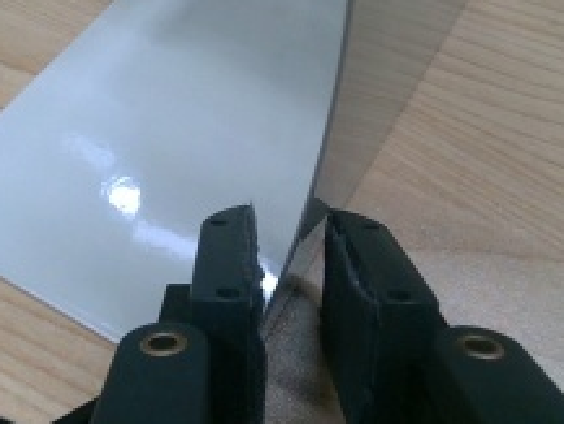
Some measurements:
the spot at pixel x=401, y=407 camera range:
7.5 cm.
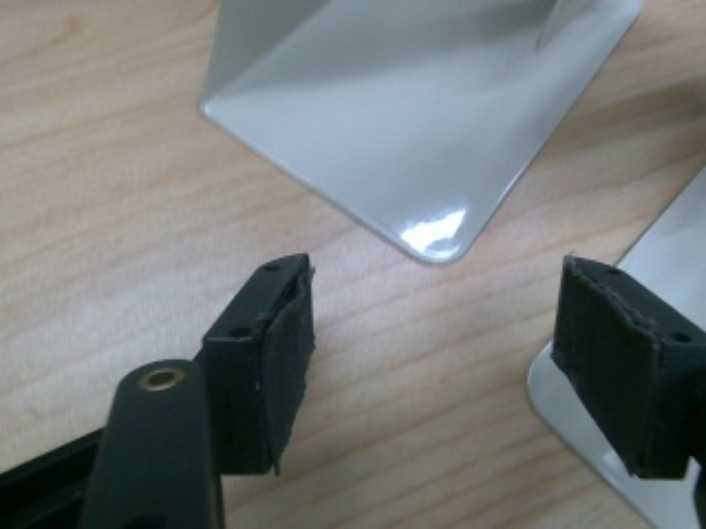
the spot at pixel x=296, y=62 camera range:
14.9 cm.
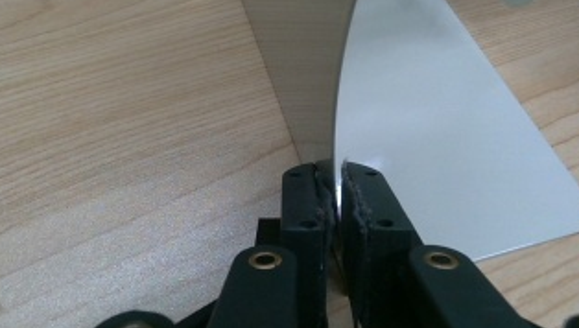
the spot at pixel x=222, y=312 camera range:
5.7 cm.
